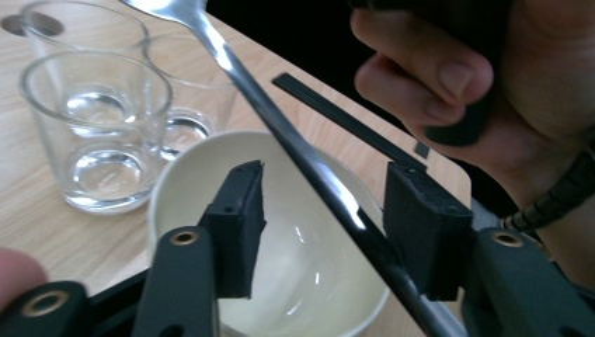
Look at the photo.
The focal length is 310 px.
The z-distance from the camera to the spot at 322,216 is 0.20 m.
The z-distance from the camera to the spot at 73,209 is 0.20 m.
The z-distance from the camera to the spot at 169,193 is 0.14 m.
